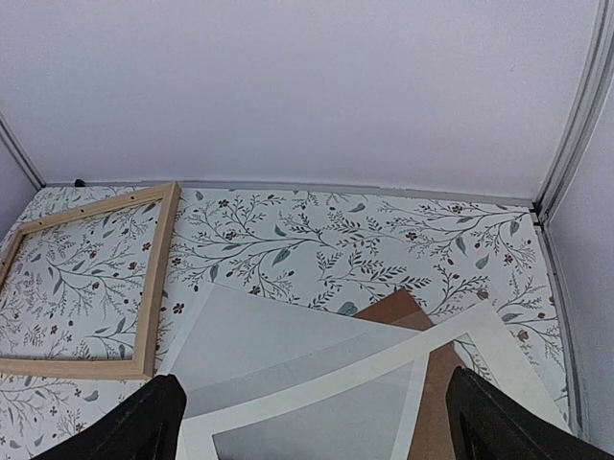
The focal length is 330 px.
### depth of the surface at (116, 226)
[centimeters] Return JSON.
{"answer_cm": 52.6}

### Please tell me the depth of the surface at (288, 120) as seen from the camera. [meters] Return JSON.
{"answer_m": 0.463}

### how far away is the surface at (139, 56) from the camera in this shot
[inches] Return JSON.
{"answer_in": 16.1}

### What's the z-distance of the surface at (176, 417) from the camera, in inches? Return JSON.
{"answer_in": 3.6}

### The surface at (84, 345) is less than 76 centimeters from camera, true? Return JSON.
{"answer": true}

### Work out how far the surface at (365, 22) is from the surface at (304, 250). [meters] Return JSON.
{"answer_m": 0.304}

